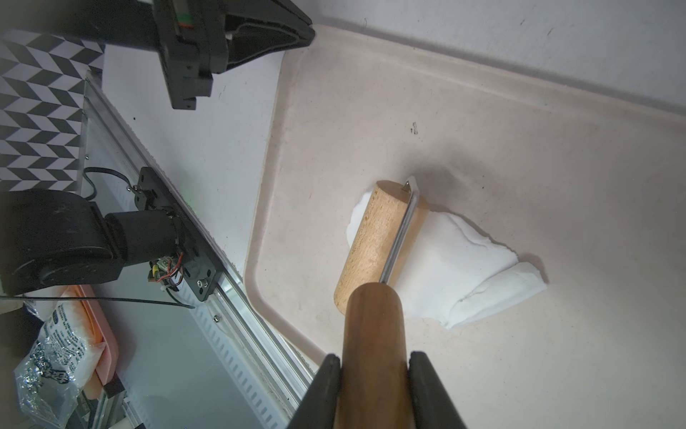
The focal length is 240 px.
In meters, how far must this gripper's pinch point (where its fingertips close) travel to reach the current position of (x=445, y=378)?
0.14

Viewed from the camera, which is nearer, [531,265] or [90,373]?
[531,265]

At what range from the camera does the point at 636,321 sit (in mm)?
142

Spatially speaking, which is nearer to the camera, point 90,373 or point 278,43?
point 278,43

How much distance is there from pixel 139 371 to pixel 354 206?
56.3 centimetres

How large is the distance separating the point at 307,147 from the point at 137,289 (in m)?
0.42

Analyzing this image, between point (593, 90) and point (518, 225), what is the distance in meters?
0.08

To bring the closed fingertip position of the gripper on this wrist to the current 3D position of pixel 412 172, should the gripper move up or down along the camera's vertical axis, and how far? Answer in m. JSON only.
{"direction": "up", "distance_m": 0.087}

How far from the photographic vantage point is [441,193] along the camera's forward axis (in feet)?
0.59

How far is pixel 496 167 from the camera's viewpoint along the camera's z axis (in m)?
0.16

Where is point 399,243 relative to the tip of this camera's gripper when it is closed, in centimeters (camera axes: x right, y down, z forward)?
(2.0, -4.0, 3.7)

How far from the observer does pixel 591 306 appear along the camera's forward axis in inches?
5.91

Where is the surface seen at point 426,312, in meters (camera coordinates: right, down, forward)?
(0.059, 0.069, 0.197)

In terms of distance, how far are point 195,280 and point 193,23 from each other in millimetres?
294

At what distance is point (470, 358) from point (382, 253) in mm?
112

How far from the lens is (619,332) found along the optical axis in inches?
5.75

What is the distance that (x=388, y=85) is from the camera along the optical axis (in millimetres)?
183

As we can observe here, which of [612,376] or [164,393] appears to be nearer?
[612,376]

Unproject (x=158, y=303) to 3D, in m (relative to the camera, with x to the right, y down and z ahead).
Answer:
(-0.325, 0.125, 0.397)

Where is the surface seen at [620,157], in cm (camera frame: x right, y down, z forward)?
(15.0, -3.4, 13.5)

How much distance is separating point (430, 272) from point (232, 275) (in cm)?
24.7

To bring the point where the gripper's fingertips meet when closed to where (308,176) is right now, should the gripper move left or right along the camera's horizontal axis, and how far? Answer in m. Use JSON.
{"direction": "left", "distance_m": 0.048}

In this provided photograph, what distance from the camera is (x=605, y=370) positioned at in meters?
0.15

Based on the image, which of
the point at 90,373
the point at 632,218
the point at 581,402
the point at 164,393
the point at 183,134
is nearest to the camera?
the point at 632,218

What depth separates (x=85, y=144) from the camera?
0.45m

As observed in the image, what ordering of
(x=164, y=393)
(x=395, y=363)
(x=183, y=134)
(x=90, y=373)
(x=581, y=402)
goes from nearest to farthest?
(x=395, y=363), (x=581, y=402), (x=183, y=134), (x=164, y=393), (x=90, y=373)

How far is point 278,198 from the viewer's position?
0.25m
